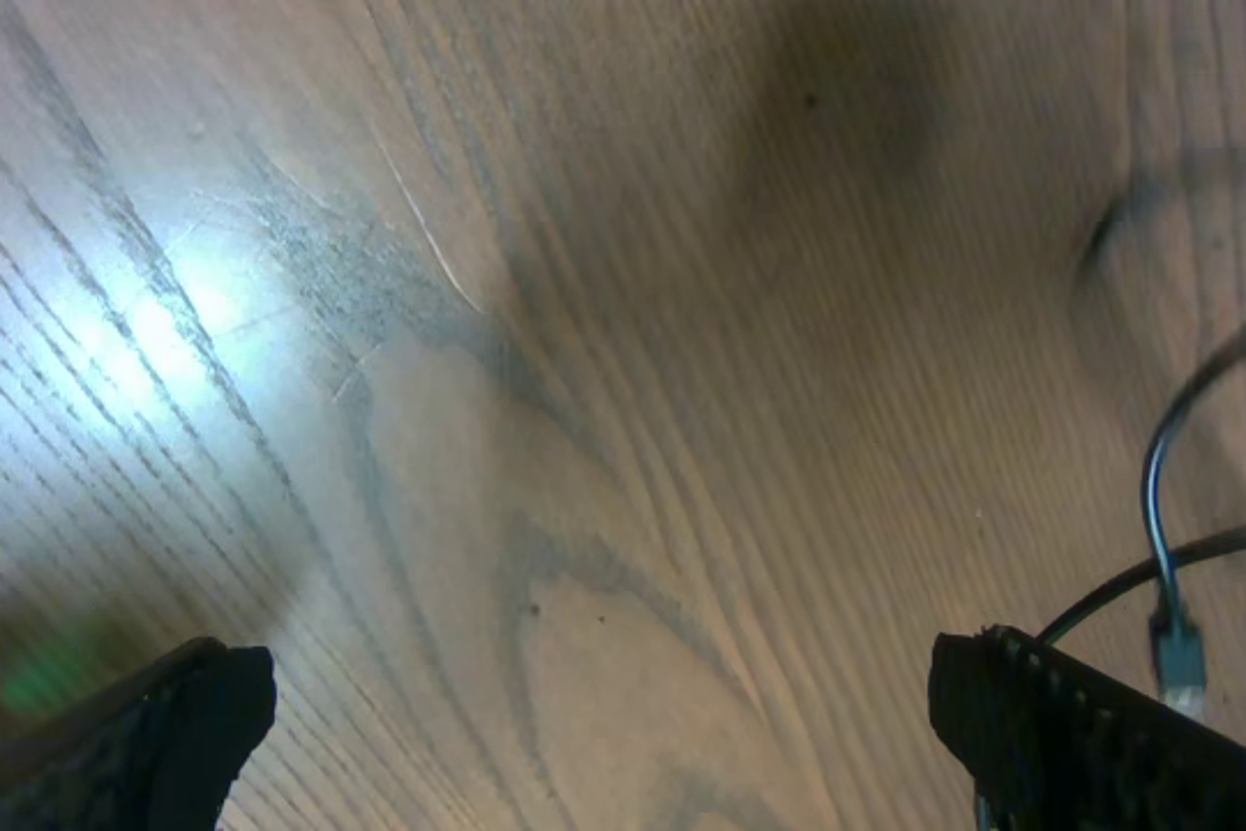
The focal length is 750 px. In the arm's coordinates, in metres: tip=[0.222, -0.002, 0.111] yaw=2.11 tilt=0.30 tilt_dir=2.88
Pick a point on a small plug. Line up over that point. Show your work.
Small plug: pixel (1177, 638)
Spot straight below the gripper: (504, 431)
Offset right in the image: about 0.253 m
Offset up in the image: about -0.092 m
Image right, in the arm's axes = (cos(yaw), sin(yaw)) = (cos(2.11), sin(2.11)) = (-0.513, 0.858)
Image up, in the arm's axes = (-sin(yaw), cos(yaw)) = (-0.858, -0.513)
Move = offset right * image right + offset up * image up = 0.253 * (-0.513, 0.858) + (-0.092) * (-0.858, -0.513) = (-0.051, 0.264) m
Goal = tip + move = (0.222, -0.002) + (-0.051, 0.264) = (0.171, 0.262) m
Length of the move = sqrt((-0.051)^2 + 0.264^2) = 0.269 m
Lined up to begin with (within 0.02 m)? 0.269 >= 0.02, so no
